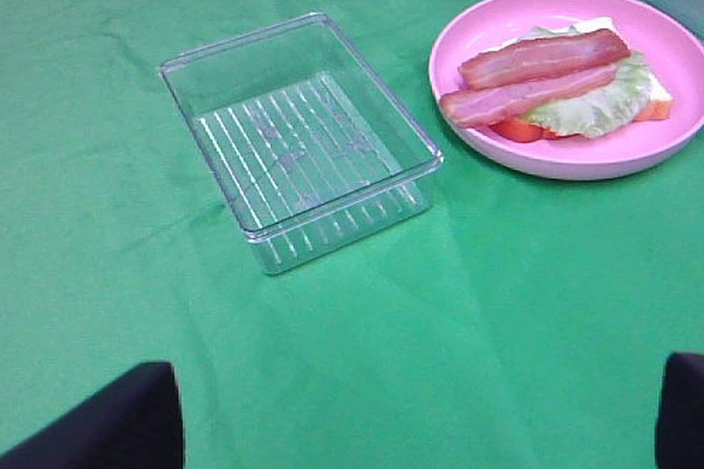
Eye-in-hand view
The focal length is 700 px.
Question: How far off is the bacon at (529, 58) from the hand's fingertips? Tell me briefly.
Answer: Around 43.7cm, I'd say.

